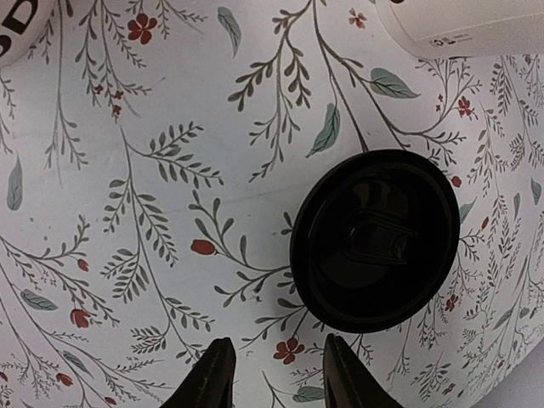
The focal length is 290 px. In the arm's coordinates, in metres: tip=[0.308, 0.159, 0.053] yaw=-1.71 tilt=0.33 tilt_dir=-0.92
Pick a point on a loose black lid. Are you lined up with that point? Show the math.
Loose black lid: at (374, 240)
Spot straight below the gripper: (253, 290)
Offset right in the image ≈ 0.062 m
Offset up in the image ≈ 0.020 m
Image right, in the arm's axes = (cos(yaw), sin(yaw)) = (cos(-1.71), sin(-1.71)) = (-0.139, -0.990)
Image up, in the arm's axes = (-sin(yaw), cos(yaw)) = (0.990, -0.139)
Move = offset right · image right + offset up · image up = 0.062 · (-0.139, -0.990) + 0.020 · (0.990, -0.139) = (0.011, -0.064) m
Target = tip + move = (0.308, 0.159) + (0.011, -0.064) = (0.319, 0.095) m
Distance to move = √(0.011² + (-0.064)²) = 0.065 m
Lined up (within 0.02 m)? 0.065 ≥ 0.02, so no
